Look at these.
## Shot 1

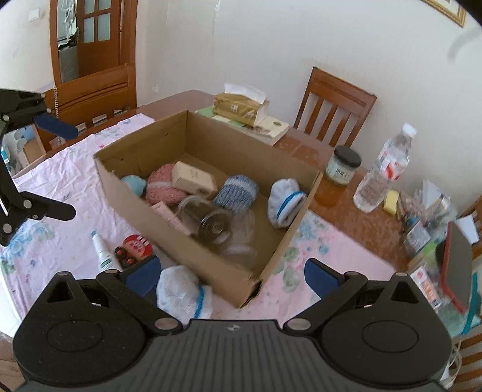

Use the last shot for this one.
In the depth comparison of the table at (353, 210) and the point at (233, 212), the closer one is the point at (233, 212).
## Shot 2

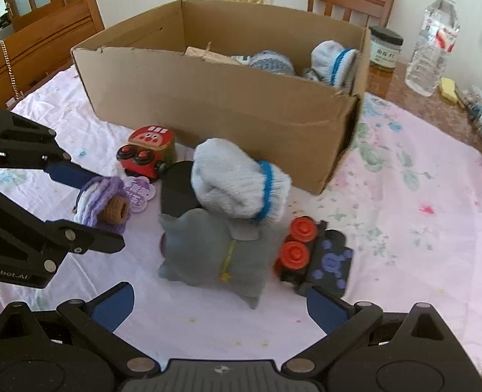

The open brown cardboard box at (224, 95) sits 191 millimeters from the camera.
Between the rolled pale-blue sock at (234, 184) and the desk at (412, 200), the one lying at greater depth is the desk.
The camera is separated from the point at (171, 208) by 208 millimeters.
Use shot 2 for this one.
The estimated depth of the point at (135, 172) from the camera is 233 millimeters.
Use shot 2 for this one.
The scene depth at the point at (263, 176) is 171 millimeters.
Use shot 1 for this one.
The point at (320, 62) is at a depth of 984 millimeters.
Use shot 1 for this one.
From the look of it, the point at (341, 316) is 57 millimeters from the camera.
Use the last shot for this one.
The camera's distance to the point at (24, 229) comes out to 106 millimeters.
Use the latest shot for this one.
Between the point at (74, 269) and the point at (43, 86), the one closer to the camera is the point at (74, 269).
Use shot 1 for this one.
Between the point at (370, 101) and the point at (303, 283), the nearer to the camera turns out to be the point at (303, 283).
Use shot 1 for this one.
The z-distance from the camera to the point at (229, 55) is 1252 millimeters.
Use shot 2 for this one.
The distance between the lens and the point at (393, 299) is 173 millimeters.
